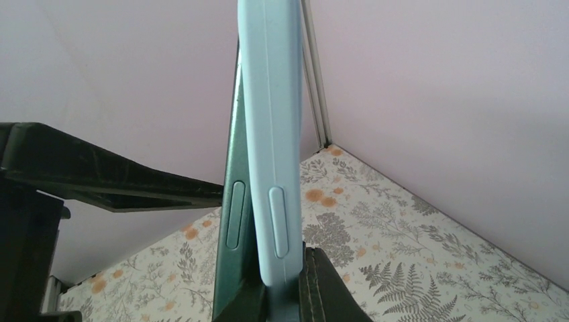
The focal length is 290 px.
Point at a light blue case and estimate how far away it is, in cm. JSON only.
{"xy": [269, 17], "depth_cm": 5.6}
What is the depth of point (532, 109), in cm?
33.1
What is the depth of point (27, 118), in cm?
48.1
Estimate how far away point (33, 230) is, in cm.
11.3
